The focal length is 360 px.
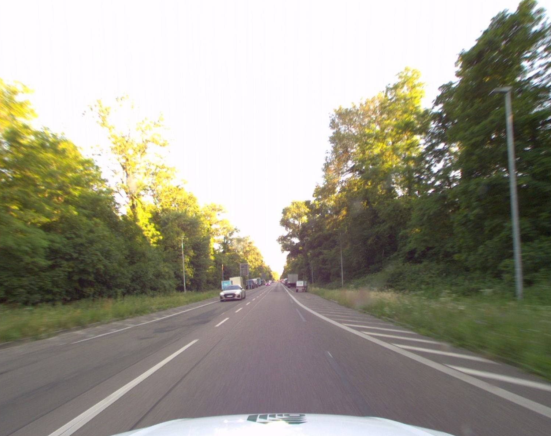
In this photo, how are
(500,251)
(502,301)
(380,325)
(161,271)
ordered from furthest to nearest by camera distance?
(161,271)
(500,251)
(502,301)
(380,325)

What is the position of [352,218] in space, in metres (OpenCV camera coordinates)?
(9.70, 0.22, 45.83)

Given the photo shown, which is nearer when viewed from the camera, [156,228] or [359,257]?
[359,257]

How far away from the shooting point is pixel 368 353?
700 cm

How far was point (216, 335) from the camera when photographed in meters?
9.74

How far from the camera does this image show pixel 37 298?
782 inches

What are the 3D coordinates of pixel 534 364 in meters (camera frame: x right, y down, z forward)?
(4.15, 2.31, 5.44)

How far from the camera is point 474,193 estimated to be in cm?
1869

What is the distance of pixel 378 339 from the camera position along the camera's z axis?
8725 mm

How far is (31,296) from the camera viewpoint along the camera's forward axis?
19.9m

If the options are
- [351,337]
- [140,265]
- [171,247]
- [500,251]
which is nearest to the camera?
[351,337]

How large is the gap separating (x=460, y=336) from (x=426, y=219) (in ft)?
63.3

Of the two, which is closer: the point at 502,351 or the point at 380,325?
the point at 502,351

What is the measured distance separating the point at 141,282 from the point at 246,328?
27.1 metres

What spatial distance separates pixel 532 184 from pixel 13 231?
24397 millimetres

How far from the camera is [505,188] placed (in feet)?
56.1

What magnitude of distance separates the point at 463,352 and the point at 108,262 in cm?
2699

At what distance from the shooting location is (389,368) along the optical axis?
230 inches

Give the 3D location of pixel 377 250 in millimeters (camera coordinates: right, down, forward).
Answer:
(13016, 4191, 45839)

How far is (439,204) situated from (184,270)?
39763mm

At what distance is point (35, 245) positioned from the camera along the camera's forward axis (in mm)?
18568

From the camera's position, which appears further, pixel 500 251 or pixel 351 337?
pixel 500 251

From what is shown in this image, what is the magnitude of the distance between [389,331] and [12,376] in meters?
9.01
